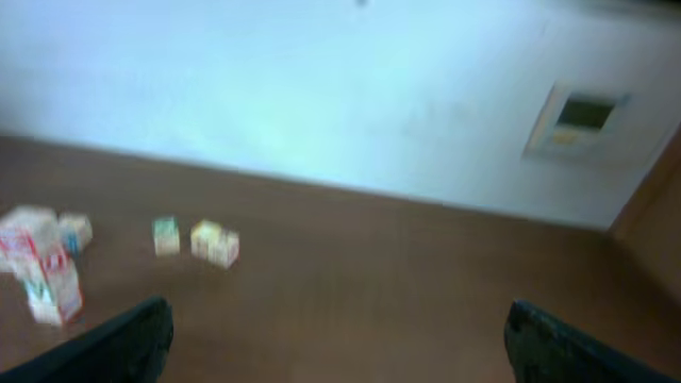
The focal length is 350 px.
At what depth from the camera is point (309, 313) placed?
0.42 meters

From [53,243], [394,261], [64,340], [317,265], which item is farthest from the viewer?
[394,261]

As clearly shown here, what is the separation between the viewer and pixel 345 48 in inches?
22.21

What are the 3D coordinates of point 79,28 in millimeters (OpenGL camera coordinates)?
(-432, 271, -571)

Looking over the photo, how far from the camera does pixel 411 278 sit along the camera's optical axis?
50.3 centimetres

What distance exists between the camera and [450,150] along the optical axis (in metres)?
0.64

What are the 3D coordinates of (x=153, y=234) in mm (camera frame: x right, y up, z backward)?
(-244, -59, -456)

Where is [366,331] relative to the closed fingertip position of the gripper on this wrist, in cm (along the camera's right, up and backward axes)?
(3.5, -13.4, -31.6)

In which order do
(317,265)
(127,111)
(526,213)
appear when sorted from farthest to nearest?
(526,213) → (127,111) → (317,265)

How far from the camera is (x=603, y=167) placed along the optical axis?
25.44 inches

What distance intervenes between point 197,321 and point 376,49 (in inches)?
18.58

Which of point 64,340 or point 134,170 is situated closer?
point 64,340

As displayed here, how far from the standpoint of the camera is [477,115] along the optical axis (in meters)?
0.61

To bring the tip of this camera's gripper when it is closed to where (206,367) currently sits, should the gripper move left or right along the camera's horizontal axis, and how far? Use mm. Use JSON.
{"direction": "left", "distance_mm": 131}

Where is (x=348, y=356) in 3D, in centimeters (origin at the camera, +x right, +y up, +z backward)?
(1.2, -18.3, -37.8)

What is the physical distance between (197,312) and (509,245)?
52.2cm

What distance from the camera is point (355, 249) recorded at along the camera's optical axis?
54.4 centimetres

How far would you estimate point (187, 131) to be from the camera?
2.144 feet

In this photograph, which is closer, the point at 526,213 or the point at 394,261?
the point at 394,261

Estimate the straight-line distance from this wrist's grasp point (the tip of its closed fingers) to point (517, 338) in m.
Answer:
0.05

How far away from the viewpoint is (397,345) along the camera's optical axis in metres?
0.40

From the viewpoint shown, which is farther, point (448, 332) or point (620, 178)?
point (620, 178)

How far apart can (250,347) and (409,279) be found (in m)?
0.24

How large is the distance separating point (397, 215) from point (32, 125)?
0.73m

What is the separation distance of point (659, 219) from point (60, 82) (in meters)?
1.12

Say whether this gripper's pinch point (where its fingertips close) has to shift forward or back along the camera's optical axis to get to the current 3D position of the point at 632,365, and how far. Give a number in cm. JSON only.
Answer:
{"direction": "back", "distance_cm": 3.4}

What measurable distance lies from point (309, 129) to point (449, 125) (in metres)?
0.25
